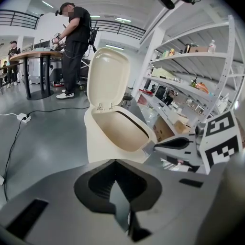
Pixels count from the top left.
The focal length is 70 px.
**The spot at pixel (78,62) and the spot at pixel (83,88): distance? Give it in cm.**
~82.7 centimetres.

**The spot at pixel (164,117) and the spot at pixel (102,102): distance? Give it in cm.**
~83.3 centimetres.

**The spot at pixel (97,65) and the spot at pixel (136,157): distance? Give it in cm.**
~30.7 centimetres.

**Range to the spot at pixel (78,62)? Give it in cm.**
~81.0 centimetres.

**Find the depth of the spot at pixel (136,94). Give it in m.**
~2.265 metres.

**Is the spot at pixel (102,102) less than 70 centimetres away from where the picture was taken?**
Yes.

